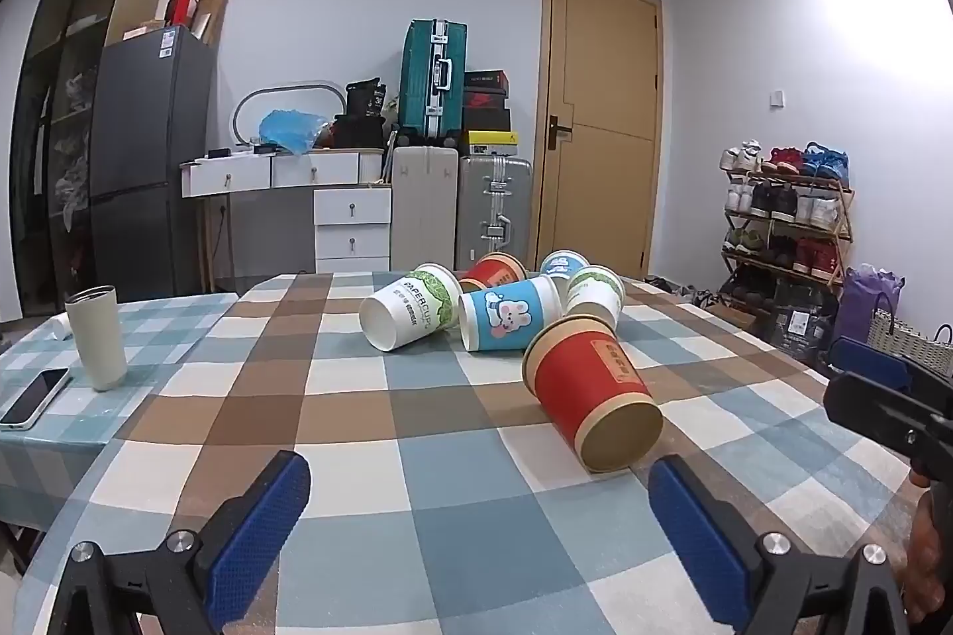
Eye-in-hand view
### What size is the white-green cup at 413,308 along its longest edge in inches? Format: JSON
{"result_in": 4.0}

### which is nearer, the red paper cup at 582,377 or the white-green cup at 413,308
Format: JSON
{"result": "red paper cup"}

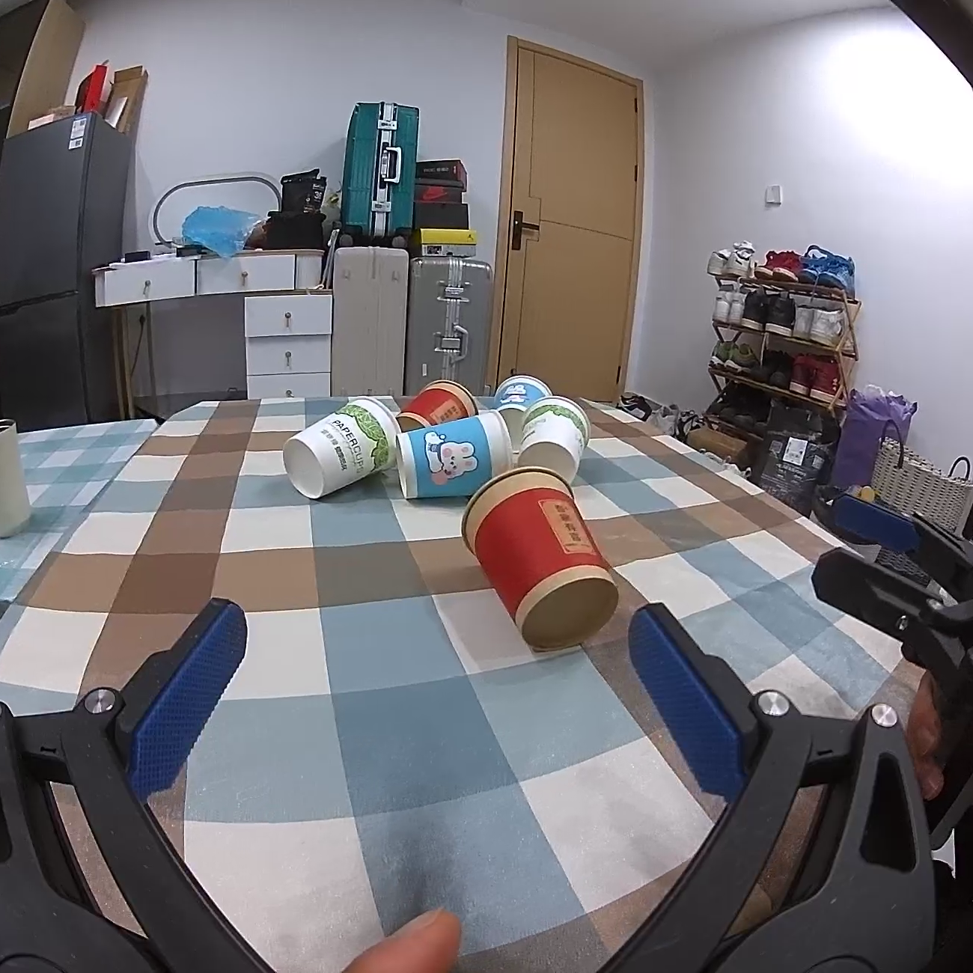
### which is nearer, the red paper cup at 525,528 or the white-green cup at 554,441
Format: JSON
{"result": "red paper cup"}

